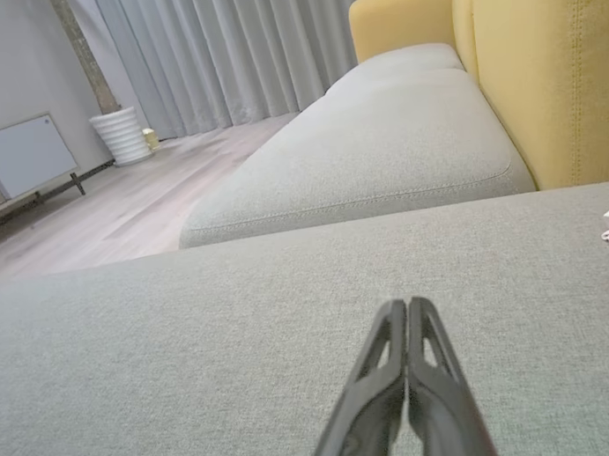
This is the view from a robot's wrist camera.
From the camera, pixel (77, 27) is more distant than pixel (522, 257) by 10.5 ft.
The picture puts the potted plant at (119, 133) at a depth of 11.6 ft.
The range from the camera to pixel (483, 279) is 0.9 ft.
The range from the camera to pixel (8, 3) is 10.4 ft.
The range from the camera to pixel (231, 84) is 13.1 ft.
The camera's distance to pixel (321, 397) comes out to 0.7 ft.
Measured from the camera, pixel (516, 438) is 0.5 ft away.
